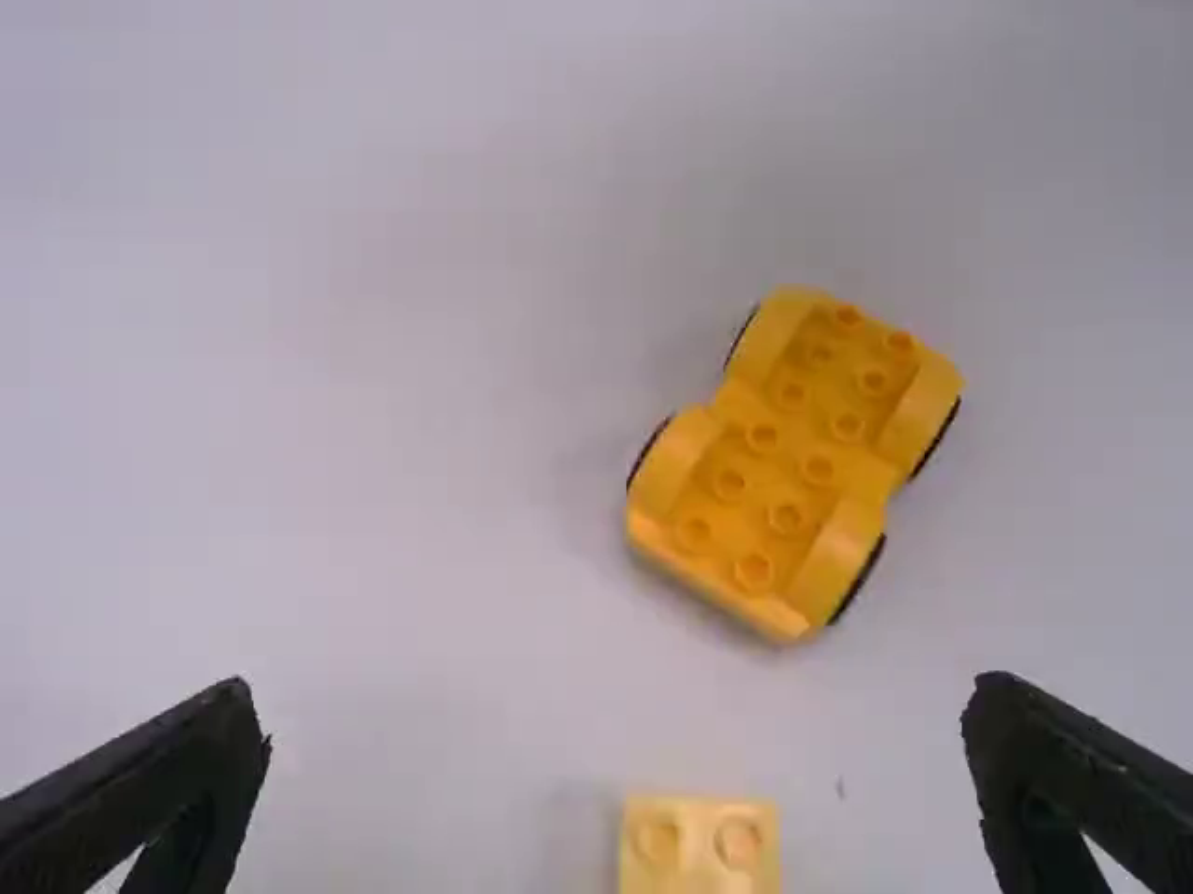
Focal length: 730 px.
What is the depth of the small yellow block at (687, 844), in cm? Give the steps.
True span ≈ 3.2 cm
Endpoints: (619, 844), (778, 844)
Apparent span = 778 − 619 = 159 px
Distance = focal length × true span ÷ apparent span = 730 × 3.2 ÷ 159 = 14.7 cm
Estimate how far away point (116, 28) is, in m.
0.305
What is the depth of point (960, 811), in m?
0.166
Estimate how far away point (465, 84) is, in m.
0.289
